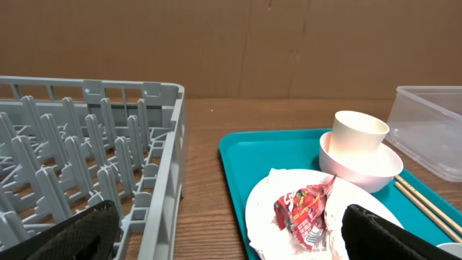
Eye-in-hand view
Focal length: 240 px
**In standard image coordinates, is the x value of the grey dish rack at (74, 137) greater than half the image width?**
no

**Would you need to add to the wooden stick at (446, 230)'s x-coordinate to reach the centre's x?**
no

**Suppose I mirror this picture across its vertical axis. Would the wooden stick at (446, 230) then appear on the left or right?**
left

